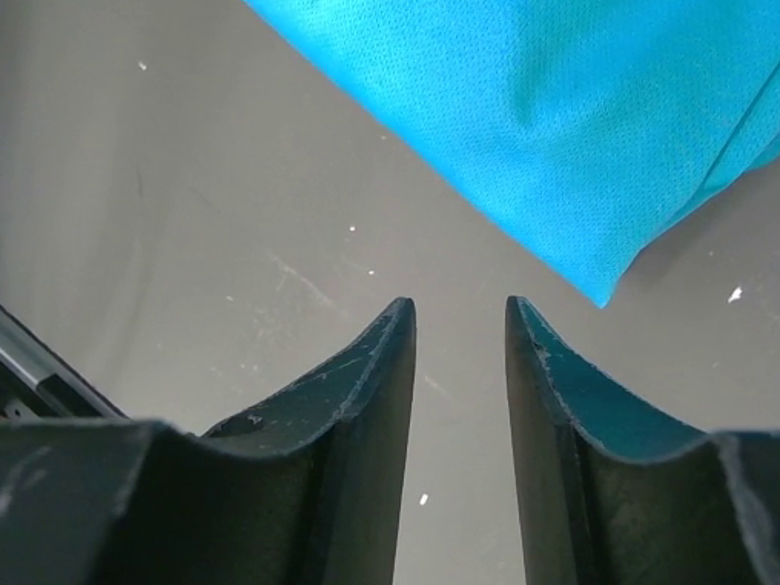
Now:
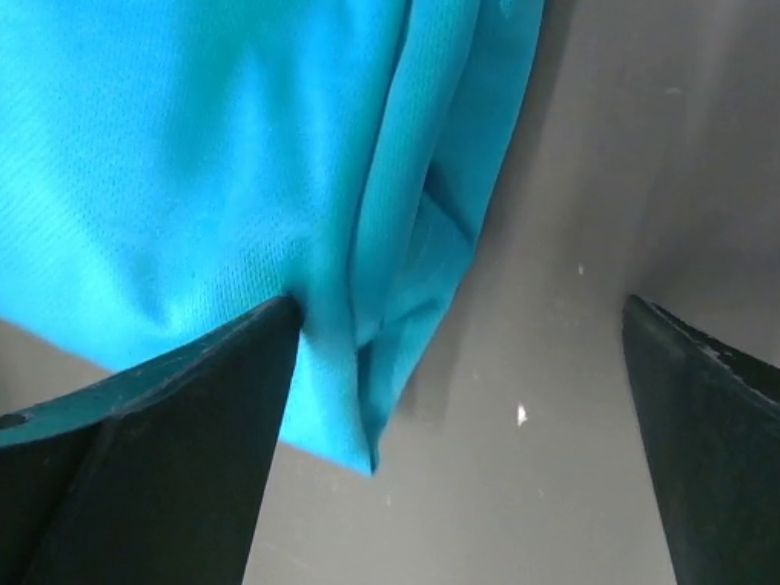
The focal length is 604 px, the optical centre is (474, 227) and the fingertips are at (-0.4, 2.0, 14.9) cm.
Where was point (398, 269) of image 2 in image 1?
[765, 140]
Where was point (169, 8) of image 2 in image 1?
out of view
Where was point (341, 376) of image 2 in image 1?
[658, 211]
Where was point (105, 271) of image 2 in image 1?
[504, 58]
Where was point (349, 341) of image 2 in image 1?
[696, 184]
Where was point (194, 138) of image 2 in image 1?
out of view
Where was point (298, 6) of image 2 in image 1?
out of view
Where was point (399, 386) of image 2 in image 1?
[644, 247]
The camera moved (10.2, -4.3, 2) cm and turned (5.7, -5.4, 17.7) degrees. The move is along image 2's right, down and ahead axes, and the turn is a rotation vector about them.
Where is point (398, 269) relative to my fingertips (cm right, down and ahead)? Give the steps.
In image 1: (765, 140)
Lens distortion: small
Corrected for the turn = (765, 140) rotated by (-5.7, 5.4, -17.7) degrees = (799, 101)
Shift in x = 799 - 398 = 401 px
Pixels from centre = 799 - 474 = 325 px
Depth = (focal length * move right - pixels from centre * move ahead) / shift = (604 * 10.2 - 325 * 2) / 401 = (6160.8 - 650) / 401 = 5510.8 / 401 = 13.7 cm
Right of the camera = (x - centre x) * depth / focal length = (398 - 474) * 13.7 / 604 = -1.7 cm
Down from the camera = (y - centre y) * depth / focal length = (269 - 227) * 13.7 / 604 = 1.0 cm
Offset = (right, down, depth) - fingertips = (-1.7, 1.0, 13.7) - (-0.4, 2.0, 14.9) = (-1.3, -1.0, -1.2) cm
Would closing now pinch that exact spot? maybe
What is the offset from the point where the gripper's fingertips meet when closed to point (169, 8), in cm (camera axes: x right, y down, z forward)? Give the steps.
In image 1: out of view, so can't triangulate
Estimated depth: about 12.9 cm
Right of the camera = (x - centre x) * depth / focal length = (169 - 474) * 12.9 / 604 = -6.5 cm
Down from the camera = (y - centre y) * depth / focal length = (8 - 227) * 12.9 / 604 = -4.7 cm
Offset = (right, down, depth) - fingertips = (-6.5, -4.7, 12.9) - (-0.4, 2.0, 14.9) = (-6.1, -6.7, -2.0) cm
Would closing now pinch that exact spot? no
